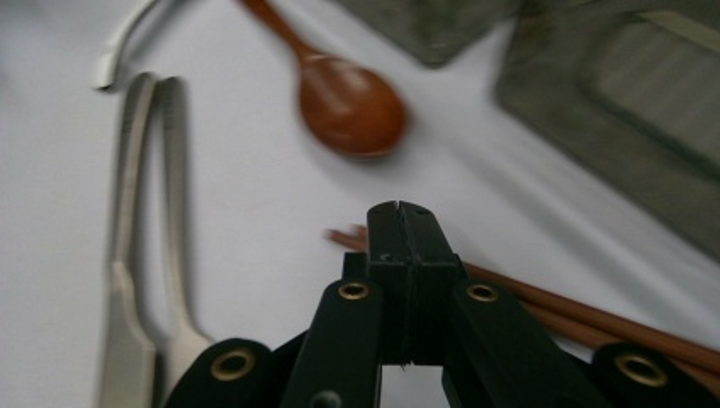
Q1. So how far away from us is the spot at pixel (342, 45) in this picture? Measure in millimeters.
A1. Depth: 188 millimeters.

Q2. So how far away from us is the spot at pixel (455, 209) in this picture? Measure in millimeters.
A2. Depth: 142 millimeters.

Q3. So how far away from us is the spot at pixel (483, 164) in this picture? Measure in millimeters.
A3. Depth: 149 millimeters.

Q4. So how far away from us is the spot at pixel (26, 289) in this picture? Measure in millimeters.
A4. Depth: 149 millimeters.

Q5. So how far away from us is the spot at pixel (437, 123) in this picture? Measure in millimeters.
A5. Depth: 160 millimeters.

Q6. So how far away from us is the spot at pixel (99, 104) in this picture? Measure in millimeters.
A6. Depth: 192 millimeters.

